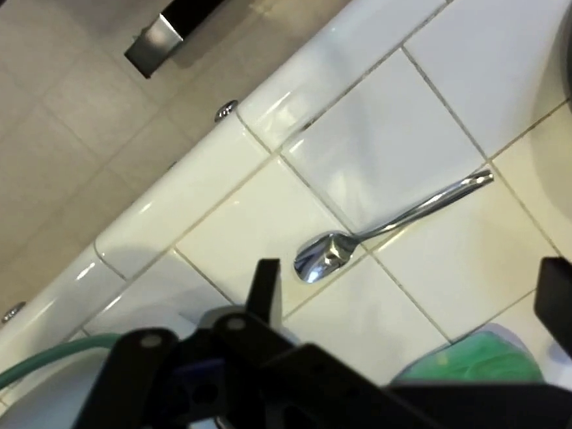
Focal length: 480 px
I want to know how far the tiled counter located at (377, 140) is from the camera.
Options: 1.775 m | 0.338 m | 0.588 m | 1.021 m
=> 0.338 m
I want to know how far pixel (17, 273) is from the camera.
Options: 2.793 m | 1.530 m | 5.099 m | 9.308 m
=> 1.530 m
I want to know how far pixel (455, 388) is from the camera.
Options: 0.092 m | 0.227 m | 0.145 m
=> 0.092 m
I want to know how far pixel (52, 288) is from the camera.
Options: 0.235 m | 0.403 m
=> 0.403 m
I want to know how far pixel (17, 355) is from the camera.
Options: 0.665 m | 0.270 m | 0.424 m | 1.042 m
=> 0.424 m
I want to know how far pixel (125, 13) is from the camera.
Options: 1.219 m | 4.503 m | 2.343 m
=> 1.219 m
